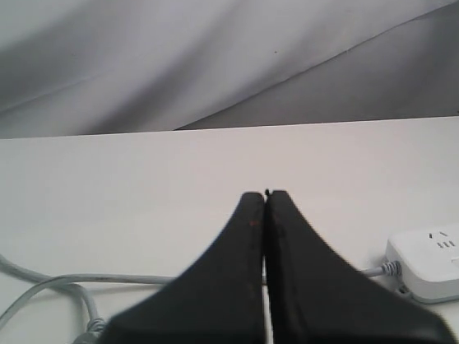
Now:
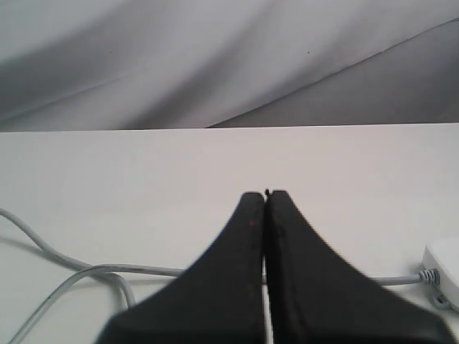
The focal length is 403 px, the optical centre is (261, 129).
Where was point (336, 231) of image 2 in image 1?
hidden
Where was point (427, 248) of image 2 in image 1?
[389, 242]
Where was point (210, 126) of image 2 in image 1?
[178, 128]
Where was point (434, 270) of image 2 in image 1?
[396, 262]
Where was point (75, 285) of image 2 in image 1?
[33, 299]
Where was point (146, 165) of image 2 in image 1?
[109, 170]
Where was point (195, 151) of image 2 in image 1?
[161, 154]
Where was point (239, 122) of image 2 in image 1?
[207, 123]
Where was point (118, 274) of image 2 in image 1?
[79, 284]
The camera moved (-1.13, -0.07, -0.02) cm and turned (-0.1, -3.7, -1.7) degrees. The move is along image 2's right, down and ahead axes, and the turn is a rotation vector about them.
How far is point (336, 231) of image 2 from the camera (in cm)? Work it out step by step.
Same point in image 1: hidden, so can't triangulate
Depth ~ 43.8 cm
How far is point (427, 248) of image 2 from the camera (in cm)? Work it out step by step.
Same point in image 1: (389, 242)
Lens distortion: small
With the camera's turn undone = (389, 242) rotated by (0.1, 3.7, 1.7) degrees = (415, 248)
Shift in x = 415 - 427 = -12 px
Pixels from centre = 415 - 261 = 154 px
Depth = (focal length * move right - pixels from centre * move ahead) / shift = (403 * (-1.13) - 154 * (-0.02)) / (-12) = (-455.39 - (-3.08)) / (-12) = -452.31 / (-12) = 37.7 cm
